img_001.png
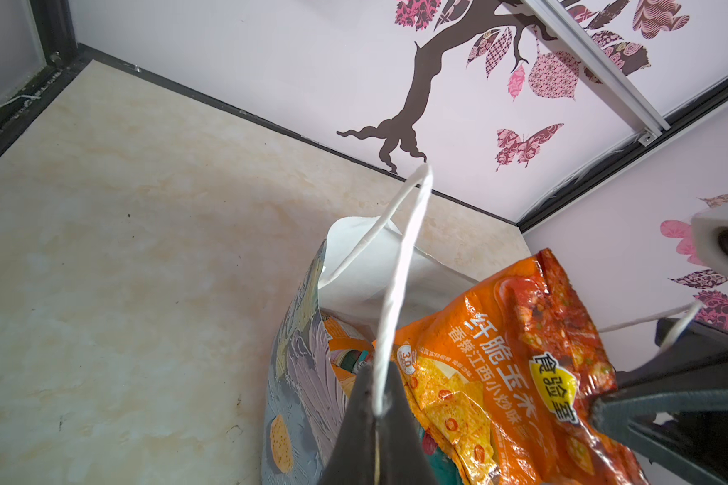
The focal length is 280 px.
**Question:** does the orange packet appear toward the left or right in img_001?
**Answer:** right

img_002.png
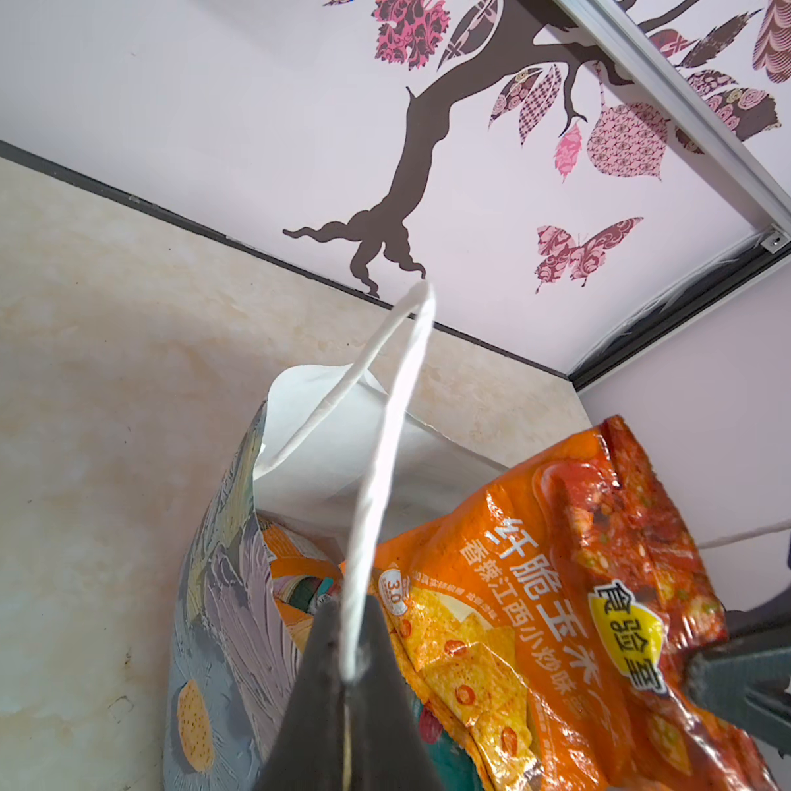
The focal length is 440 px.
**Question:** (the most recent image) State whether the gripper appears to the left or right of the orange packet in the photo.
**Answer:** left

